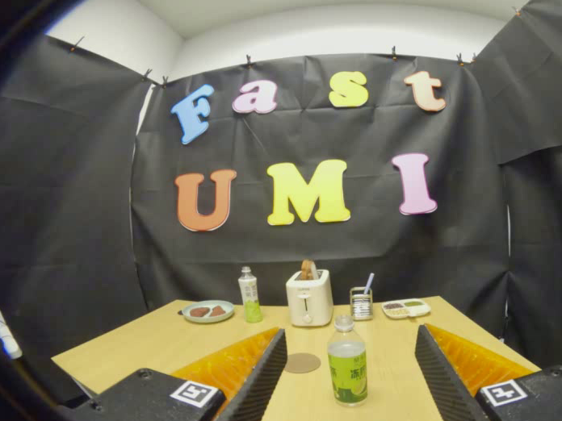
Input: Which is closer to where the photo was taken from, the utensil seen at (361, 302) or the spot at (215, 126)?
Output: utensil seen at (361, 302)
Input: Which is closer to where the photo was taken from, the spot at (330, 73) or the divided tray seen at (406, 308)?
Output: divided tray seen at (406, 308)
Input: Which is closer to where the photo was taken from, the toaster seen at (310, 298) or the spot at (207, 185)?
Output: toaster seen at (310, 298)
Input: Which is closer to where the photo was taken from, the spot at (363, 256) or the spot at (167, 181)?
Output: spot at (363, 256)
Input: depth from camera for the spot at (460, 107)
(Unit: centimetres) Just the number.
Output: 94
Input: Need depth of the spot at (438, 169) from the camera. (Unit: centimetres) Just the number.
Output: 94
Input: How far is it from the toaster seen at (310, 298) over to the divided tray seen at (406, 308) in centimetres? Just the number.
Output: 32
